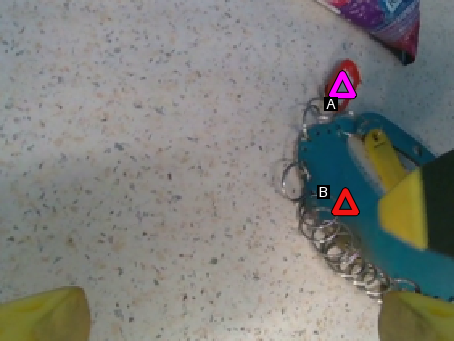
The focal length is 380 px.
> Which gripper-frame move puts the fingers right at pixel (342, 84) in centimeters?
right by 7.7 / up by 0.5 / forward by 20.3
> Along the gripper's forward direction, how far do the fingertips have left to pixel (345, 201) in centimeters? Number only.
13.4
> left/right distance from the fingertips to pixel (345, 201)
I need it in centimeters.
right by 6.9
